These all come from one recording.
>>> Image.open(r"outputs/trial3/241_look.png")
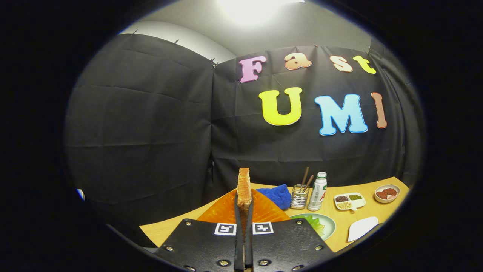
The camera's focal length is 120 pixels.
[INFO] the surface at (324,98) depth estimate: 64.5 cm
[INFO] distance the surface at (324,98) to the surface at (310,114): 17.8 cm
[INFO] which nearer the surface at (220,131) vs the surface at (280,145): The surface at (280,145)
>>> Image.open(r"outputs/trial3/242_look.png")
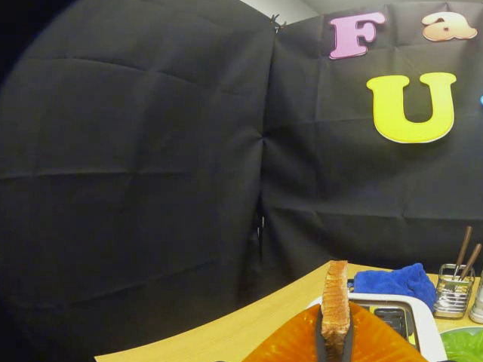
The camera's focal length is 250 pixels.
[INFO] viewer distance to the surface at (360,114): 76.8 cm
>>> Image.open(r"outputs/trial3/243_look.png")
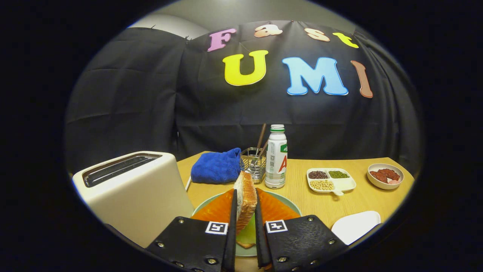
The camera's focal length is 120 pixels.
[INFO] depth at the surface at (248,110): 67.5 cm
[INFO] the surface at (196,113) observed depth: 81.8 cm
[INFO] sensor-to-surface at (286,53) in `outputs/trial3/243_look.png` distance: 53.3 cm
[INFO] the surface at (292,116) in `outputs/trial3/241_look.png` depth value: 75.5 cm
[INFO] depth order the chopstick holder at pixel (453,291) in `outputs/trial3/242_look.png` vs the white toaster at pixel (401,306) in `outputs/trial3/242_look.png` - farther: The chopstick holder
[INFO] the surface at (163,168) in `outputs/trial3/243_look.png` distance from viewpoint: 13.4 cm
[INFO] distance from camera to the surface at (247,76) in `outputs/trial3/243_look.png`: 64.2 cm
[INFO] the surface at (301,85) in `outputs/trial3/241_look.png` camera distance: 72.9 cm
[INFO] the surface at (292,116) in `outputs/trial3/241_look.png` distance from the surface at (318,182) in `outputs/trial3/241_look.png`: 52.2 cm
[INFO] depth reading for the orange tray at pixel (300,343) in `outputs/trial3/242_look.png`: 8.3 cm
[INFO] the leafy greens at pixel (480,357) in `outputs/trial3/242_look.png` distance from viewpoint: 11.8 cm
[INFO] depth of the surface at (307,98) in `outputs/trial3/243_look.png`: 53.8 cm
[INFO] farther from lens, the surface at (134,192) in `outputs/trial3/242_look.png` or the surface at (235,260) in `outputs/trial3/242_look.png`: The surface at (235,260) in `outputs/trial3/242_look.png`
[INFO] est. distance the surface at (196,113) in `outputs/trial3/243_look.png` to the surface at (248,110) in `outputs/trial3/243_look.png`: 39.8 cm
